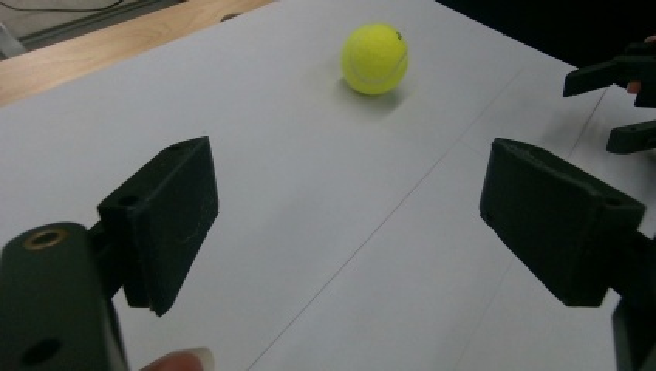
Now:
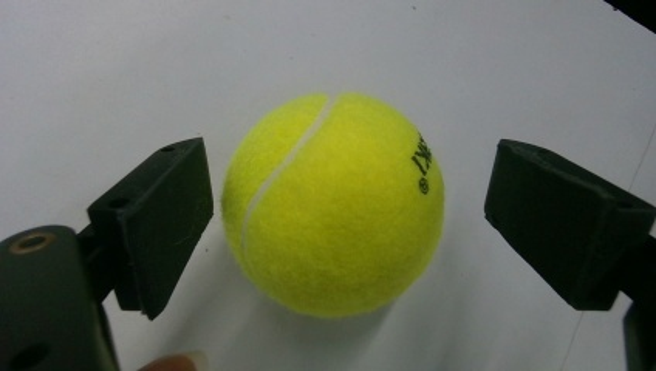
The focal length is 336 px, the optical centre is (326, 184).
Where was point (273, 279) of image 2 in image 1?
[360, 60]
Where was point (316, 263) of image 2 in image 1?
[372, 51]
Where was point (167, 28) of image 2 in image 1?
[305, 31]
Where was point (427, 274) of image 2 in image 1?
[410, 102]
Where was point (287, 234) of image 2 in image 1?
[364, 44]
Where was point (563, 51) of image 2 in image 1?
[475, 47]
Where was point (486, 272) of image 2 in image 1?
[434, 105]
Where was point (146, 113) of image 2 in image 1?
[301, 52]
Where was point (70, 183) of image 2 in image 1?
[279, 67]
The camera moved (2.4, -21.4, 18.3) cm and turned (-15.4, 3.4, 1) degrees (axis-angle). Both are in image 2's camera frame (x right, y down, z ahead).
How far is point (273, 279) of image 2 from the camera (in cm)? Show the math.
Match in image 1: (360, 60)
Lens distortion: small
With the camera's turn undone = (360, 60) rotated by (15.4, -3.4, -1) degrees = (340, -57)
Shift in y = -57 - 279 = -336 px
Pixels from centre = -57 - 184 = -241 px
Depth = (focal length * move down - pixels from centre * move ahead) / shift = (336 * (-21.4) - (-241) * 18.3) / (-336) = (-7190.4 - (-4410.3)) / (-336) = -2780.1 / (-336) = 8.3 cm
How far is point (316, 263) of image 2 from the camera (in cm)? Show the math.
Match in image 1: (372, 51)
Lens distortion: small
With the camera's turn undone = (372, 51) rotated by (15.4, -3.4, -1) degrees = (354, -68)
Shift in y = -68 - 263 = -331 px
Pixels from centre = -68 - 184 = -252 px
Depth = (focal length * move down - pixels from centre * move ahead) / shift = (336 * (-21.4) - (-252) * 18.3) / (-331) = (-7190.4 - (-4611.6)) / (-331) = -2578.8 / (-331) = 7.8 cm
